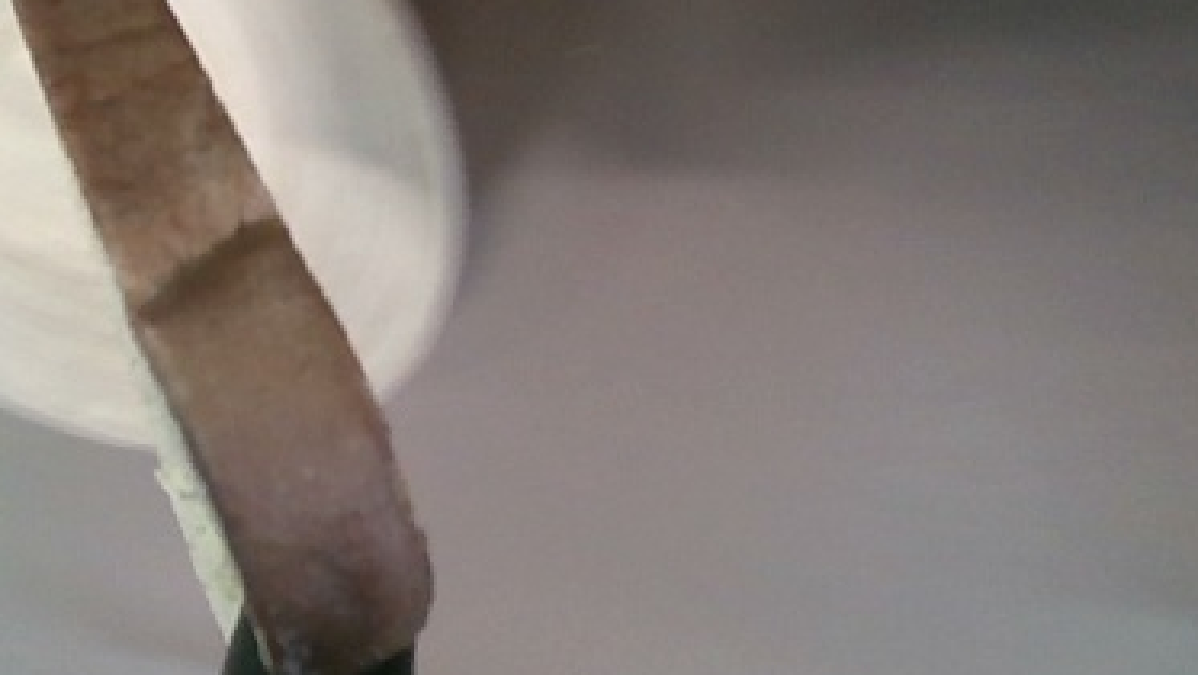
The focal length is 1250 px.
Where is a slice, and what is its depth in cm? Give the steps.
Position in the image: (293, 506)
Edges: (117, 281), (284, 225)
Size in pixels = sqrt((284 - 117)**2 + (281 - 225)**2) = 176 px
Actual size ~ 1.9 cm
Depth = focal length * actual size / size in pixels = 1250 * 1.9 / 176 = 13.5 cm
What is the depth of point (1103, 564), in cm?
38.3
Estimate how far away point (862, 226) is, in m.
0.333
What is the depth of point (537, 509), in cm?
46.6
